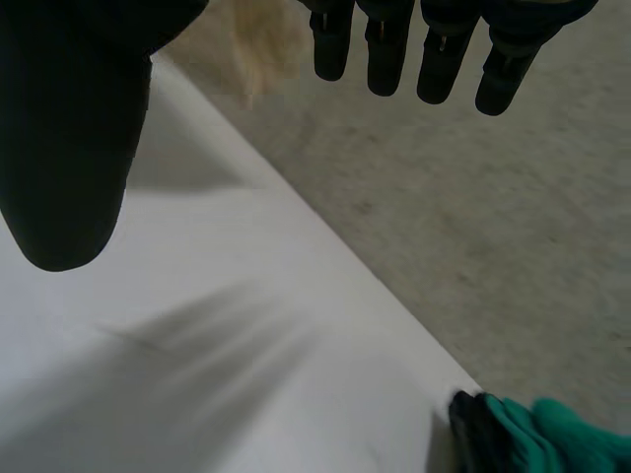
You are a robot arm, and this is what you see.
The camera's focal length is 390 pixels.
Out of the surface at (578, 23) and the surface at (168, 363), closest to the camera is the surface at (168, 363).
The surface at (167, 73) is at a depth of 71.3 centimetres.
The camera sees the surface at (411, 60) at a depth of 64.1 centimetres.
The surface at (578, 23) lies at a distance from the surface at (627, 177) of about 23.6 centimetres.
